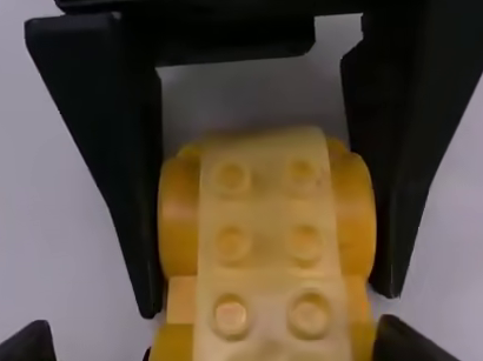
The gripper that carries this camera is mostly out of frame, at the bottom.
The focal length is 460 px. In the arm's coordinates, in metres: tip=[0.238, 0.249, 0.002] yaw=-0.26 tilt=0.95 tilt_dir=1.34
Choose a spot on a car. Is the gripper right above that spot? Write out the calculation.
Car: pixel (275, 275)
Where the gripper would land: (215, 345)
Offset right in the picture ≈ 0.014 m
Offset up in the picture ≈ 0.014 m
Picture right, in the arm's axes = (cos(yaw), sin(yaw)) = (cos(-0.26), sin(-0.26)) = (0.966, -0.257)
Picture up, in the arm's axes = (-sin(yaw), cos(yaw)) = (0.257, 0.966)
Move = offset right × picture right + offset up × picture up = 0.014 × (0.966, -0.257) + 0.014 × (0.257, 0.966) = (0.017, 0.010) m
Target = tip + move = (0.238, 0.249) + (0.017, 0.010) = (0.255, 0.259) m
Distance to move = √(0.017² + 0.010²) = 0.01972 m
Lined up (within 0.02 m)? 0.01972 < 0.02, so yes
